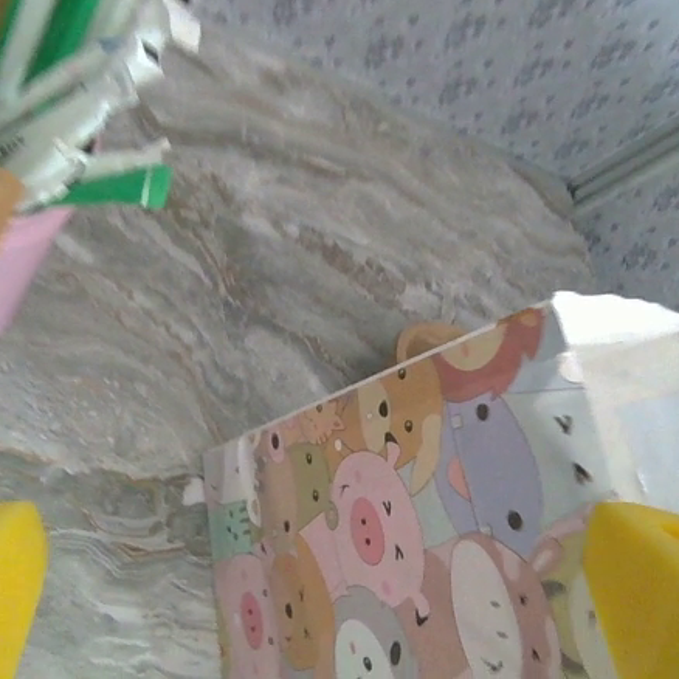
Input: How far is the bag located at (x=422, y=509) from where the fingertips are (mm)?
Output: 151
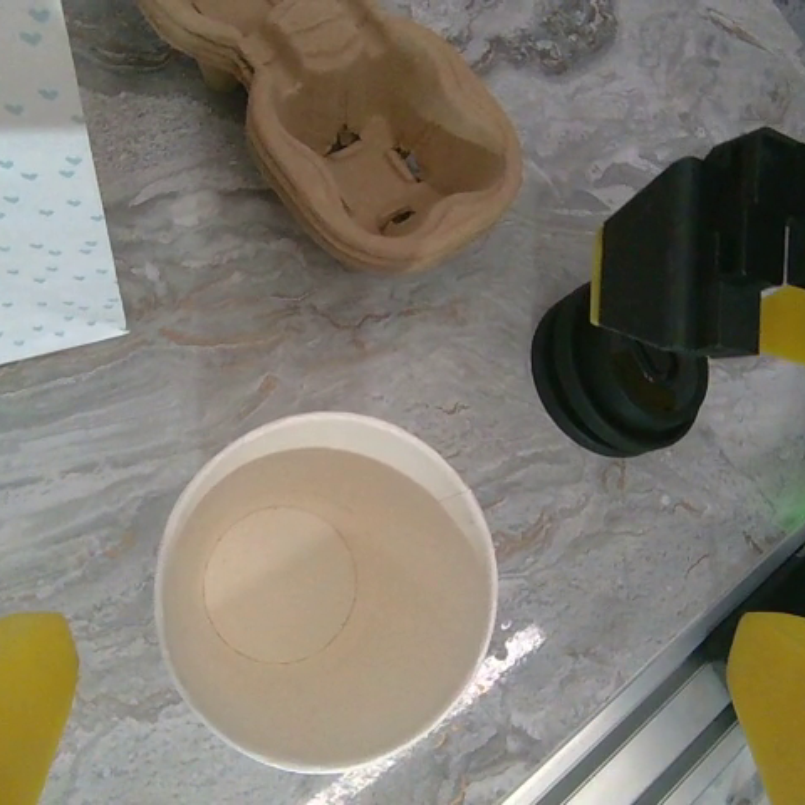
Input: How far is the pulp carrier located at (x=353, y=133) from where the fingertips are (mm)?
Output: 275
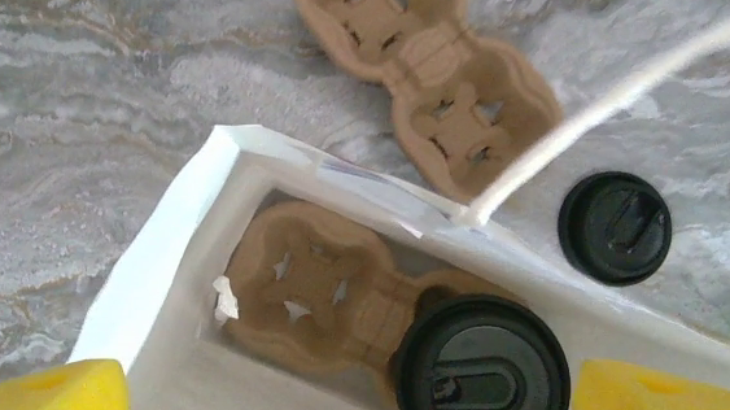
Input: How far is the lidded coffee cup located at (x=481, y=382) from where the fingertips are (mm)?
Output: 178
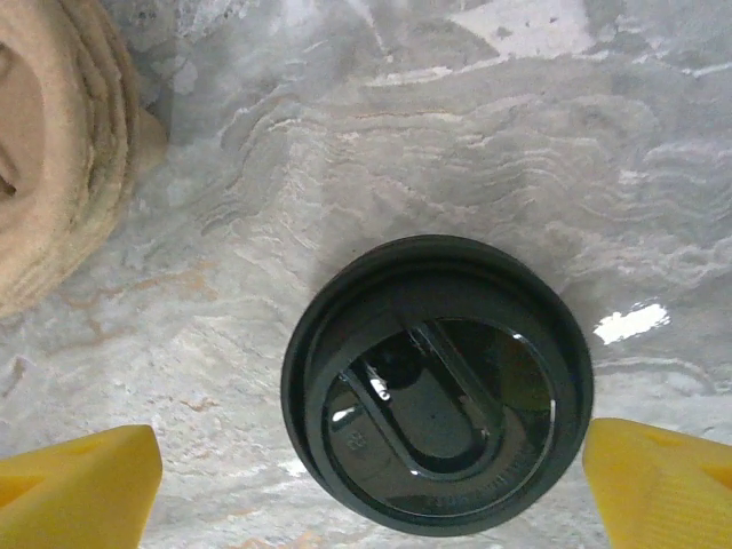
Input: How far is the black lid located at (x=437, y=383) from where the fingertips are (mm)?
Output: 29
